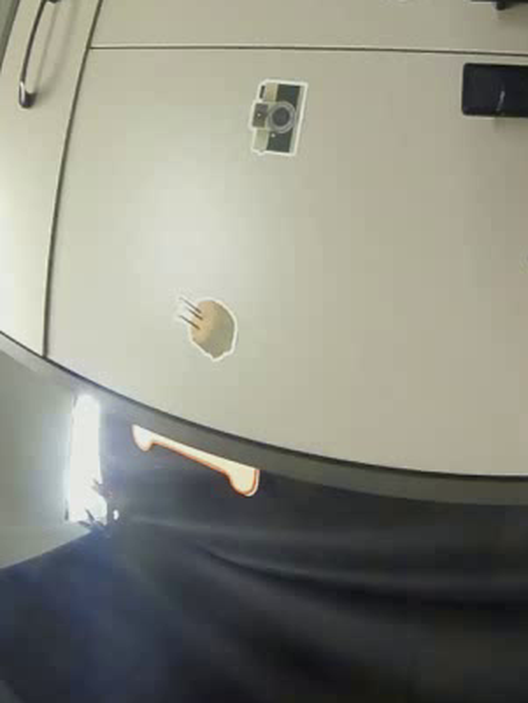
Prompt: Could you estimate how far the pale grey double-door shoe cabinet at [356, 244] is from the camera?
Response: I'd say 0.313 m.

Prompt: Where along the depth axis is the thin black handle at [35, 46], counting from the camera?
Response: Roughly 0.419 m.

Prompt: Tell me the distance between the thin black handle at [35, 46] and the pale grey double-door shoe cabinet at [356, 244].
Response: My estimate is 0.372 m.

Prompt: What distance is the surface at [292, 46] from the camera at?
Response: Approximately 0.316 m.

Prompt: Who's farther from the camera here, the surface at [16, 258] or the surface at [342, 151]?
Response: That's the surface at [16, 258].

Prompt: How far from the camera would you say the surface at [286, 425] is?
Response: Close to 0.342 m.

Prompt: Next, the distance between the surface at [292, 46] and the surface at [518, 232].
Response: That's roughly 0.198 m.

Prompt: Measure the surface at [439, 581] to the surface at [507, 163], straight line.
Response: Somewhere around 0.739 m.

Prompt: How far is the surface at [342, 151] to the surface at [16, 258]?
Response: I get 0.325 m.

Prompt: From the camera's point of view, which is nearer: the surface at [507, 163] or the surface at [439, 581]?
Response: the surface at [507, 163]

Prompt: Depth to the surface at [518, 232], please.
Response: I'd say 0.274 m.

